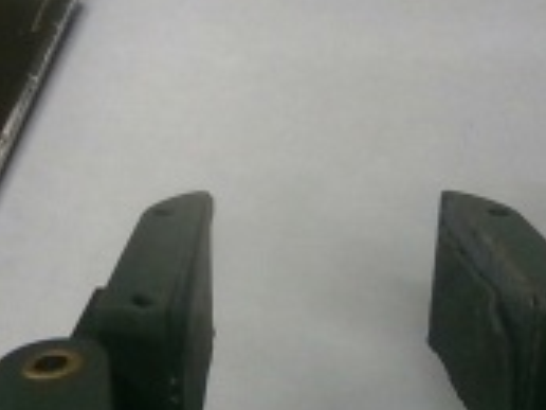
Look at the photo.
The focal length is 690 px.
> The surface at x=446, y=46 — depth? Give it in inches. Number only.
5.7
> I need to know: is the surface at x=360, y=147 nearer the camera than the surface at x=528, y=389 is? (yes/no)
No.
> Need the camera-distance difference: the surface at x=195, y=11 minus the surface at x=226, y=300. Give it in inches. Number only.
1.5
> Pick the nearer of the surface at x=258, y=395 and the surface at x=109, y=195.
surface at x=258, y=395
> Can you estimate how far the surface at x=109, y=195 is from the surface at x=226, y=300? Give it in inches. Number only.
1.7
